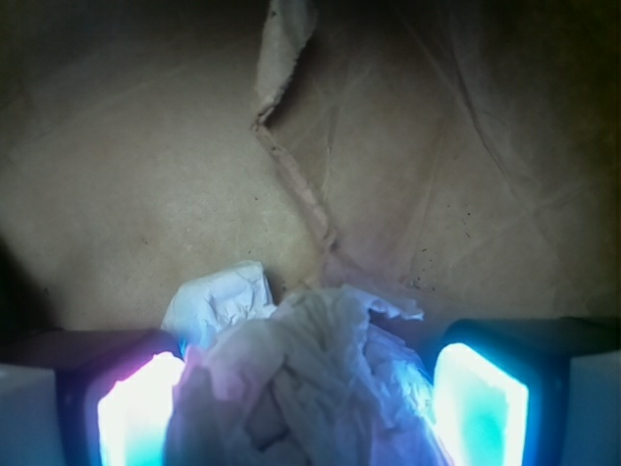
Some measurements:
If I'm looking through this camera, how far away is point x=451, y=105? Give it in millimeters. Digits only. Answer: 81
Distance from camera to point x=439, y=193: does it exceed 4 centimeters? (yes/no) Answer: Yes
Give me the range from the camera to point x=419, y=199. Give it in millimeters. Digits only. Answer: 79
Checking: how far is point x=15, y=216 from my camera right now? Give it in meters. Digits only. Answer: 0.067
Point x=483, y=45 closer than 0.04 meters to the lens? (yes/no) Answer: No
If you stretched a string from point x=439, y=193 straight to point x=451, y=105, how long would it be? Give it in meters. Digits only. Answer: 0.022
